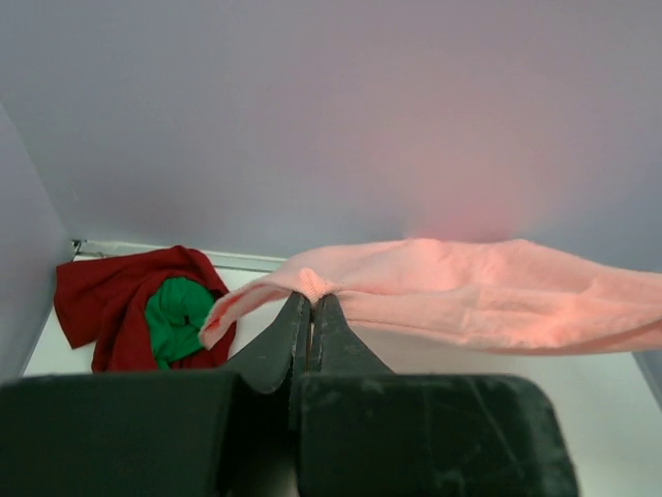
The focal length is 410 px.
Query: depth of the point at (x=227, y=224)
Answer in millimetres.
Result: The point at (x=227, y=224) sits about 721 millimetres away.
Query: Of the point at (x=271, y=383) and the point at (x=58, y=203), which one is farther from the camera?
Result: The point at (x=58, y=203) is deeper.
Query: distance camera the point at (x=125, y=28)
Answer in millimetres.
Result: 457 millimetres.
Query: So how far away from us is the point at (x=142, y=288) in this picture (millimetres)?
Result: Around 597 millimetres.
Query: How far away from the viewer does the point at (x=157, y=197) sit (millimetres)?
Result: That's 667 millimetres.
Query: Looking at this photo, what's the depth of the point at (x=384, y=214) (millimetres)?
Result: Somewhere near 713 millimetres.
